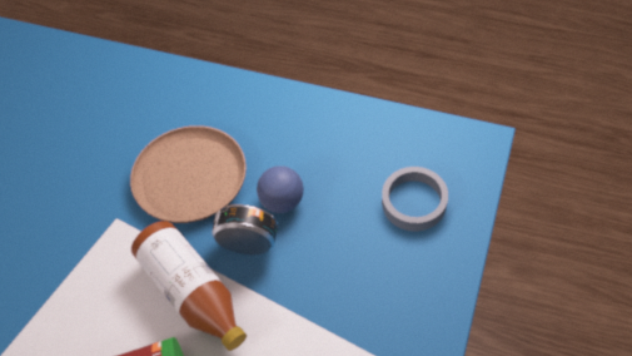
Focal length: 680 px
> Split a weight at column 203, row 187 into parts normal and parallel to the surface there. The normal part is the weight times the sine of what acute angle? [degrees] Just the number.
90
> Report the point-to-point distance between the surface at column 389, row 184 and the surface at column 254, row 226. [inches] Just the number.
8
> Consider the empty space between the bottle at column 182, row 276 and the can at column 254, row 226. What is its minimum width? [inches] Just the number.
1
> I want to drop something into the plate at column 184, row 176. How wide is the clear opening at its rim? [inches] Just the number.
6
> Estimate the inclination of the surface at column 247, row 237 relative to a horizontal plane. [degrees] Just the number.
90
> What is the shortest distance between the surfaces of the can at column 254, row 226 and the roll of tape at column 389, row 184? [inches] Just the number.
6
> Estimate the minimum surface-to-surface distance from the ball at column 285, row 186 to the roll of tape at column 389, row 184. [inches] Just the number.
4
